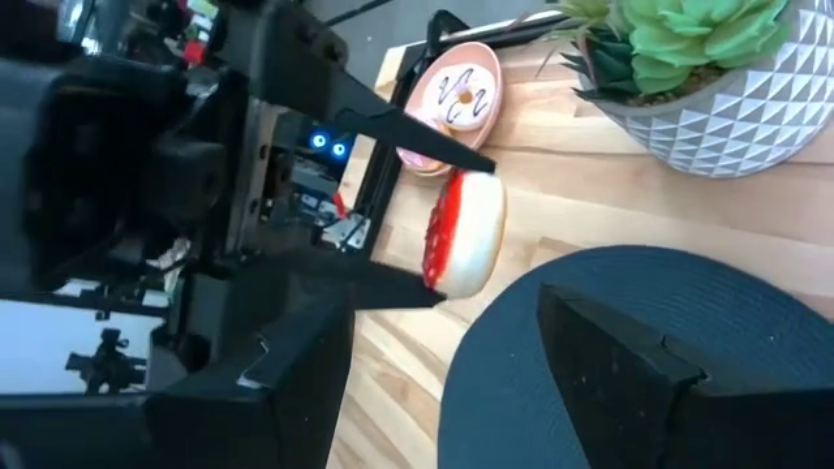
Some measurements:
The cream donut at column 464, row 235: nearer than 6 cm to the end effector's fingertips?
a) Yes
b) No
a
